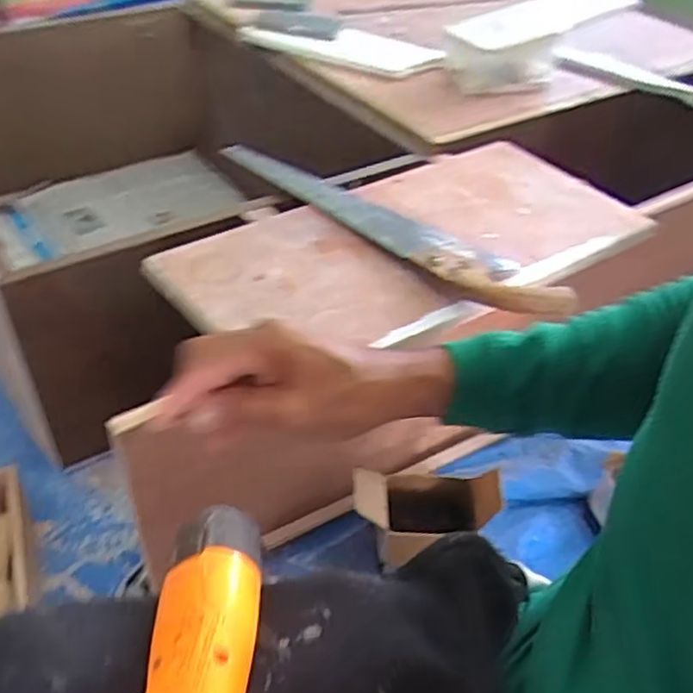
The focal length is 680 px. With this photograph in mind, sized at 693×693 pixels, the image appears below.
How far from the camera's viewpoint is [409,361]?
0.441 metres

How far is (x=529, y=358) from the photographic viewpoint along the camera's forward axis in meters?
0.449

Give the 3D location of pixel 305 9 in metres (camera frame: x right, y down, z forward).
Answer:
(-0.082, -0.623, 1.423)

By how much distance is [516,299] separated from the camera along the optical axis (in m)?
0.755

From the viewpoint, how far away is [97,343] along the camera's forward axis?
34.71 inches

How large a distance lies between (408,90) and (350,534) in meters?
0.742

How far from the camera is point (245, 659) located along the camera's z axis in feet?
0.972

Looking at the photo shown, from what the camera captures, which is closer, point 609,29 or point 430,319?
point 430,319

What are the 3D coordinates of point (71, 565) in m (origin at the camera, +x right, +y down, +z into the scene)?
(-0.372, 0.296, 0.860)

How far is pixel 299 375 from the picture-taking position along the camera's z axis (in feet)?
1.368

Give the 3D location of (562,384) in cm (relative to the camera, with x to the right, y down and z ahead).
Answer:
(14.2, 2.8, 45.5)

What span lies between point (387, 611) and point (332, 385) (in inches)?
5.59

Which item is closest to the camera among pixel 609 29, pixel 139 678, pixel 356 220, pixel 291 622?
pixel 139 678

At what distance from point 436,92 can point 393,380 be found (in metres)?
0.893

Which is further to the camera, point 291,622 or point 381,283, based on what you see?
point 381,283

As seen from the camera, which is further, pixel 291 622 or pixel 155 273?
pixel 155 273

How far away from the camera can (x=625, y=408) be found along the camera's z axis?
45.9 cm

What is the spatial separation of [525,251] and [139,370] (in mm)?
530

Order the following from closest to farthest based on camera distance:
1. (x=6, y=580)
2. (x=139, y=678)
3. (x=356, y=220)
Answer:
(x=139, y=678) → (x=6, y=580) → (x=356, y=220)

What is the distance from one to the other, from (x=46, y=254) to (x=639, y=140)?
3.588 ft

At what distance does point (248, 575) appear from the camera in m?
0.333

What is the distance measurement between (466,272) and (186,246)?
1.074 ft

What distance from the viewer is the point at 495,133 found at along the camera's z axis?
1.118 m
